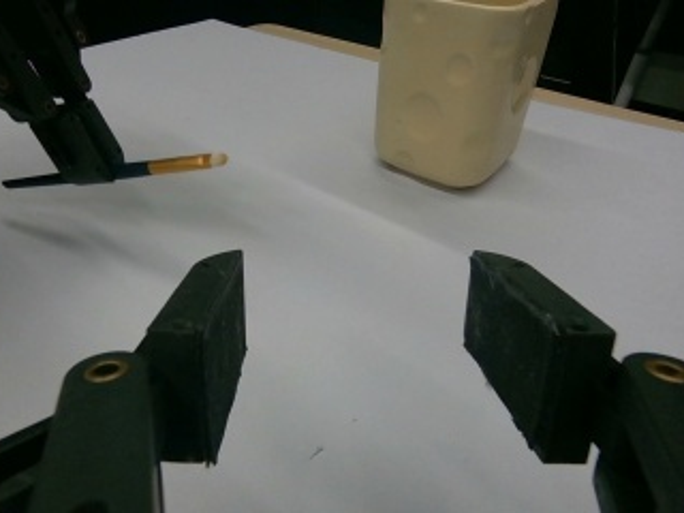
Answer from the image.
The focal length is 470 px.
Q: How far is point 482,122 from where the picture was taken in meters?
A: 0.268 meters
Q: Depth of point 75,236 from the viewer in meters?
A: 0.259 meters
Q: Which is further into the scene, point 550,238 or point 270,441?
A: point 550,238
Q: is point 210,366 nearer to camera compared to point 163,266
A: yes
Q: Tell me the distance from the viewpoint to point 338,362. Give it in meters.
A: 0.199 meters
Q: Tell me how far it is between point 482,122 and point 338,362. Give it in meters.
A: 0.162 meters
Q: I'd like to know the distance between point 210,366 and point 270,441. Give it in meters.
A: 0.110 meters
